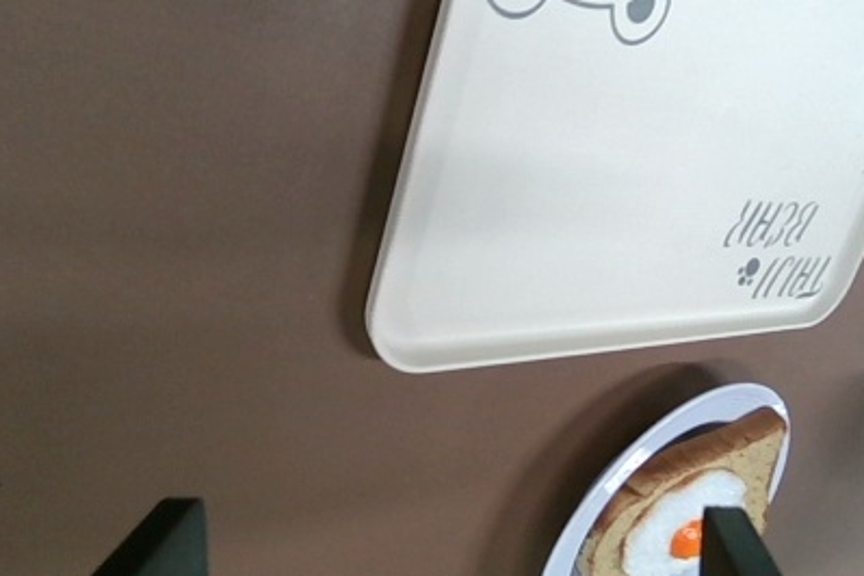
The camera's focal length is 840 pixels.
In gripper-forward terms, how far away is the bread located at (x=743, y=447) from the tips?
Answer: The remaining forward travel before the fingers are even with the bread located at (x=743, y=447) is 0.340 metres.
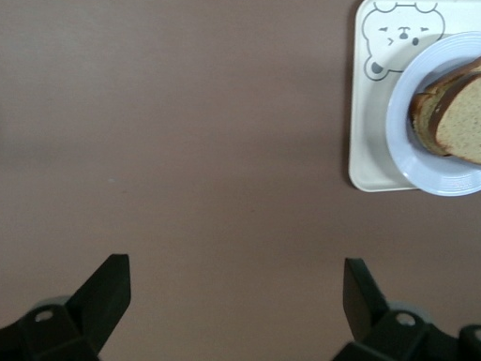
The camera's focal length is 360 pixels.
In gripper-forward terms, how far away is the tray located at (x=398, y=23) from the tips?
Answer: The remaining forward travel before the fingers are even with the tray located at (x=398, y=23) is 0.329 metres.
